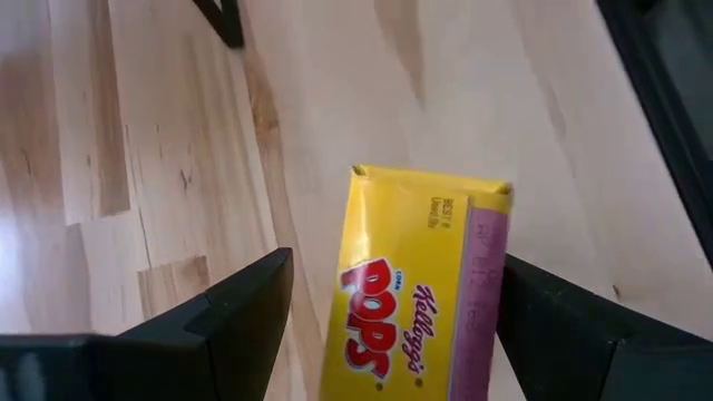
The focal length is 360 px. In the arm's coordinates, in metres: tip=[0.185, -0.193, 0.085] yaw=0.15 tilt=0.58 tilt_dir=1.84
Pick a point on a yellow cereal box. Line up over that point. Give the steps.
Yellow cereal box: pixel (418, 291)
Spot straight below the gripper: (392, 266)
Gap right in the picture: about 0.006 m
Gap up in the picture: about -0.007 m
Picture right, in the arm's axes = (cos(yaw), sin(yaw)) = (cos(0.15), sin(0.15)) = (0.989, 0.149)
Picture up, in the arm's axes = (-sin(yaw), cos(yaw)) = (-0.149, 0.989)
Move = gap right * picture right + gap up * picture up = 0.006 * (0.989, 0.149) + (-0.007) * (-0.149, 0.989) = (0.007, -0.006) m
New position = tip + move = (0.185, -0.193) + (0.007, -0.006) = (0.192, -0.199) m
Length of the move = sqrt(0.007^2 + (-0.006)^2) = 0.009 m
Already lined up (within 0.02 m)? 0.009 < 0.02, so yes
